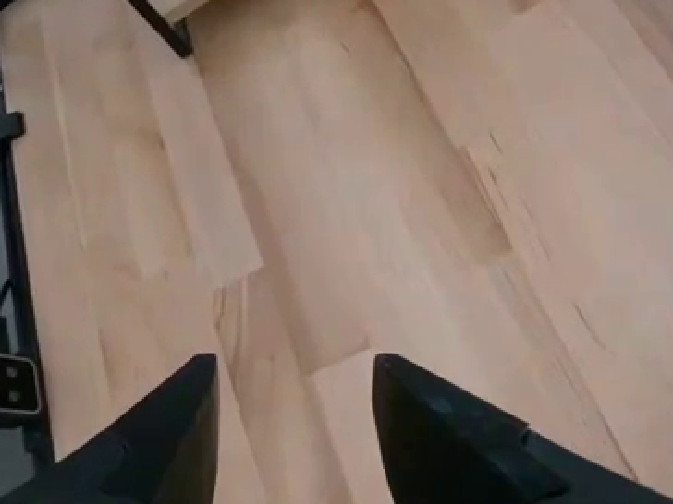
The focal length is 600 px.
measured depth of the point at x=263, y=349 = 0.38 m
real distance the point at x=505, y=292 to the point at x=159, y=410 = 0.29 m
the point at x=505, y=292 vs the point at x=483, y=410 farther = the point at x=505, y=292
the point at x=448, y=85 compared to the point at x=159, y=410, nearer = the point at x=159, y=410
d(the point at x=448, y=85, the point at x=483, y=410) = 0.34 m
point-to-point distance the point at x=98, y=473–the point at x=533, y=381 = 0.30 m
